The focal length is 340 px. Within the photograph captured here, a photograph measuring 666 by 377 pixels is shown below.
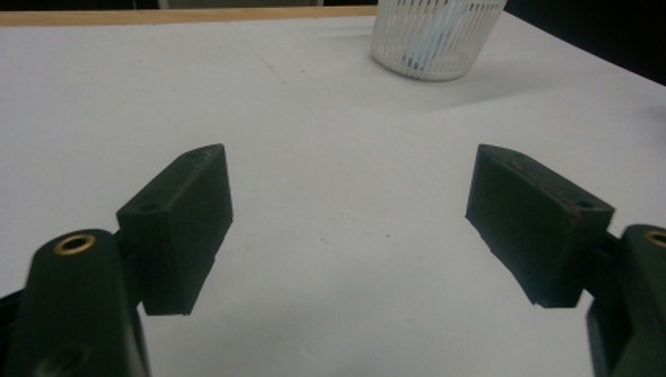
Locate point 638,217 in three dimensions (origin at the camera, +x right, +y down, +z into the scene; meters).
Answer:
(0.236, 0.022, 0.262)

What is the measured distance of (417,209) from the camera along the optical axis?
8.92 inches

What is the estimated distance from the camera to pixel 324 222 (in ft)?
0.675

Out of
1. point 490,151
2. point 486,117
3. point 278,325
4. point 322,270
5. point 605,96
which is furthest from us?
point 605,96

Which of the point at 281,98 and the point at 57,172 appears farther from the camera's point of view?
the point at 281,98

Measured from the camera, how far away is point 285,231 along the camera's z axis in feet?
0.641

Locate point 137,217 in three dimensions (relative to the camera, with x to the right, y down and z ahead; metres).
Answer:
(-0.040, 0.006, 0.069)

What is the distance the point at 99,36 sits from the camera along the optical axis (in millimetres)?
323

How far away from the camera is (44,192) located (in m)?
0.186

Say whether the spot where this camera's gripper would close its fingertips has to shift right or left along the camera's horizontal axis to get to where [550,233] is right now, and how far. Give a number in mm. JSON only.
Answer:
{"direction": "right", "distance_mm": 46}

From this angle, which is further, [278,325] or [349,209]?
[349,209]

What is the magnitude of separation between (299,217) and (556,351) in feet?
0.499

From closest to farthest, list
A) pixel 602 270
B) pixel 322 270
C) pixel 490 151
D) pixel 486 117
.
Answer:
pixel 602 270, pixel 490 151, pixel 322 270, pixel 486 117

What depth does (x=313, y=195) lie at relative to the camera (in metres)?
0.220

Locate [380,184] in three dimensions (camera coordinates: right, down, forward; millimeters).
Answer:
(33, -3, 238)

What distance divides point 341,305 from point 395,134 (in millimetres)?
164

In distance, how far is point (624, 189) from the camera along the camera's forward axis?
11.30 inches

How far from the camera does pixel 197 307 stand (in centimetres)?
15.6

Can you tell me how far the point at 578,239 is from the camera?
0.074 metres

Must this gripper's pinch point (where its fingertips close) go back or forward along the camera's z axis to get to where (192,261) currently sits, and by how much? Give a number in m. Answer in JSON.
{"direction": "back", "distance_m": 0.029}

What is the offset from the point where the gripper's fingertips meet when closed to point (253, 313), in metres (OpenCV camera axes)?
(-0.042, 0.063, 0.051)

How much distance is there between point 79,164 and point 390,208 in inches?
7.62

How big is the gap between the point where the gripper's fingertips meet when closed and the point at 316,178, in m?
0.125

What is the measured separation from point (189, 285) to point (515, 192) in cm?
8.4

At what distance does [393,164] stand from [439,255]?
8.2 centimetres

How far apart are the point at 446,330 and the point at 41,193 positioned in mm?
226
